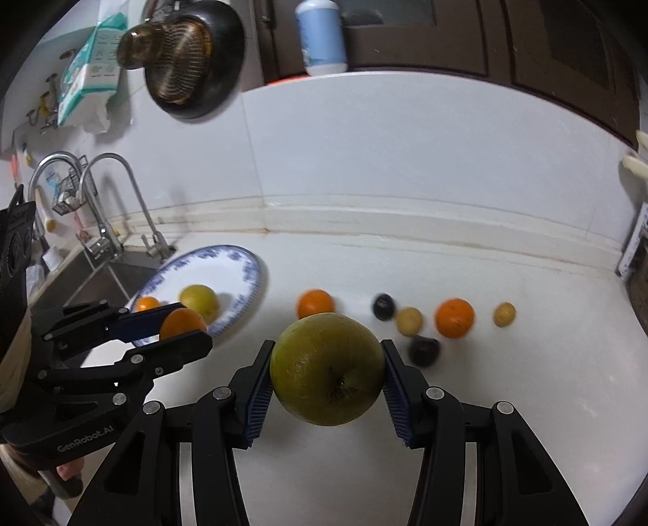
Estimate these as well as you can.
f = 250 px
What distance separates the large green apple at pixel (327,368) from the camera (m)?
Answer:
0.088 metres.
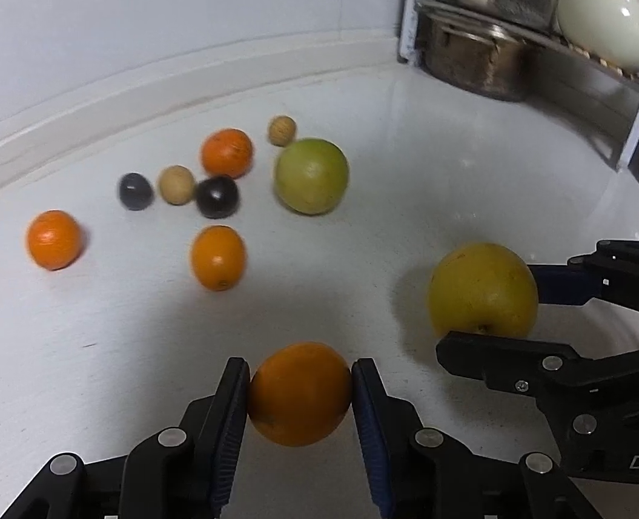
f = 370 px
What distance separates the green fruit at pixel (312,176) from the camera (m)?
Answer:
0.227 metres.
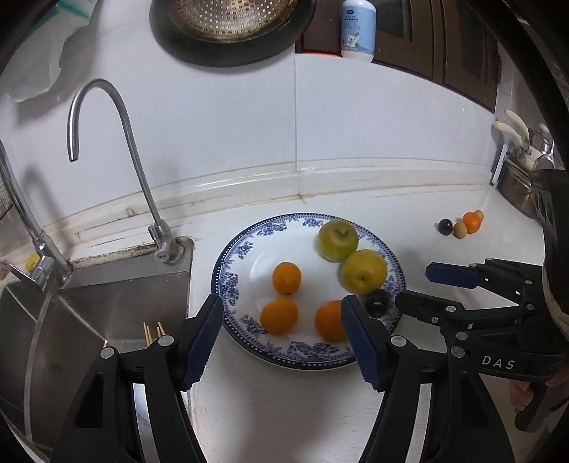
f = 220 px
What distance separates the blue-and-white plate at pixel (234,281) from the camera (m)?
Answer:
0.240 metres.
